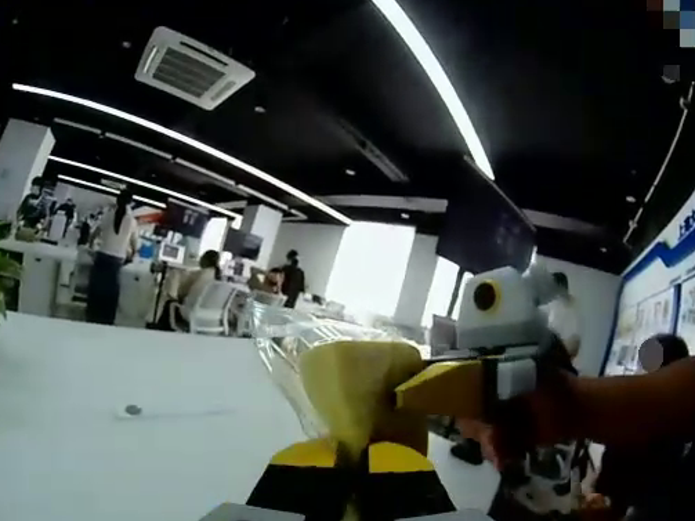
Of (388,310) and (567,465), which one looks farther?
(388,310)

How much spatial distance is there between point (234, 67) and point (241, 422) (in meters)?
2.300

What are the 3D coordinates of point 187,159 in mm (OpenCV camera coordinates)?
(-2684, -1778, 4206)

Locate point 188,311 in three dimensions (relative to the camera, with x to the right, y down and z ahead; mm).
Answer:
(-1368, 404, 2219)

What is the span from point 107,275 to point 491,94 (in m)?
3.319

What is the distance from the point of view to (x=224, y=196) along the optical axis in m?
5.494

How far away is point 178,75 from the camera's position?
1.803m

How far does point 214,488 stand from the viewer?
290mm

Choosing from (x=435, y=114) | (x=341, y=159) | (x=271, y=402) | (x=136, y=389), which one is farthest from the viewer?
(x=341, y=159)

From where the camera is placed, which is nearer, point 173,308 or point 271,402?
point 271,402

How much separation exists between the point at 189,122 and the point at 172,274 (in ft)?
6.602

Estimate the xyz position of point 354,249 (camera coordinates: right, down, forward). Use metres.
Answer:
(0.110, -0.175, 4.652)

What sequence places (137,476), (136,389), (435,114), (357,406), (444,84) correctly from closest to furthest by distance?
(357,406) → (137,476) → (136,389) → (444,84) → (435,114)

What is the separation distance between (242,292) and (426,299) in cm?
238.8

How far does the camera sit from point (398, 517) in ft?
0.153

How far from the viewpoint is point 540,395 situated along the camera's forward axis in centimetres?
15.8

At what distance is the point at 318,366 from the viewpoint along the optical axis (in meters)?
0.110

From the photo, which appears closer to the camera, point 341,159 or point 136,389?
point 136,389

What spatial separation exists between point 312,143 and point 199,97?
1.417m

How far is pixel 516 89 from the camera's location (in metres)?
1.491

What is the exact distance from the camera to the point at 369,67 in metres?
1.839

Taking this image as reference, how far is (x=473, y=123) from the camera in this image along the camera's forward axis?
160.7 cm

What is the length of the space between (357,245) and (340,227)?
1.484 feet
